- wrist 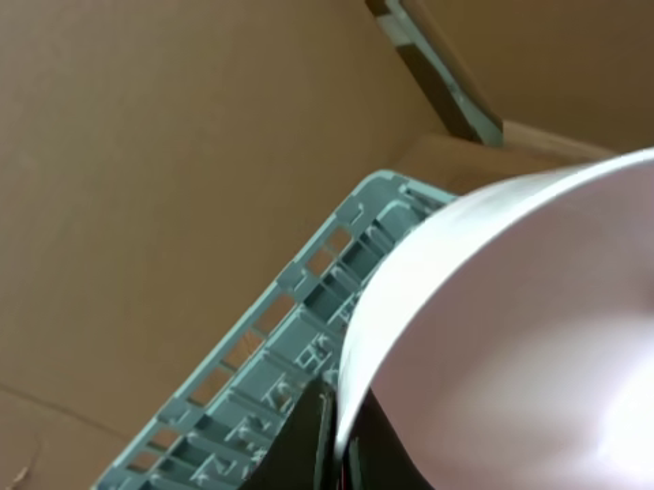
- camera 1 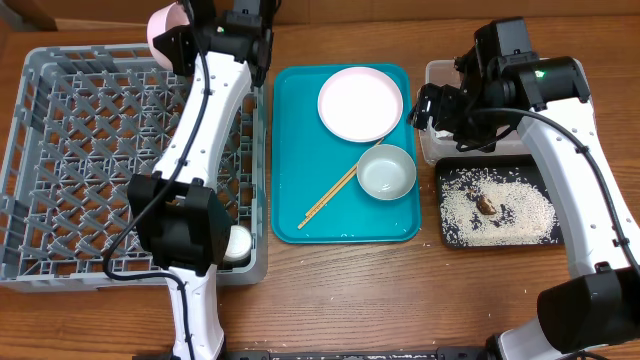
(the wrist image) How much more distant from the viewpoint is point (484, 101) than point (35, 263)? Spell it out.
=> eighty-seven millimetres
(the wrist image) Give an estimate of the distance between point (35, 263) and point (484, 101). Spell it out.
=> five hundred eighty-five millimetres
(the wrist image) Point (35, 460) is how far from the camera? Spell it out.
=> five hundred seventy-two millimetres
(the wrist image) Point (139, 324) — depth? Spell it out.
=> five hundred seventy-four millimetres
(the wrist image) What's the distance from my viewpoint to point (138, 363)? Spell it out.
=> five hundred ninety millimetres
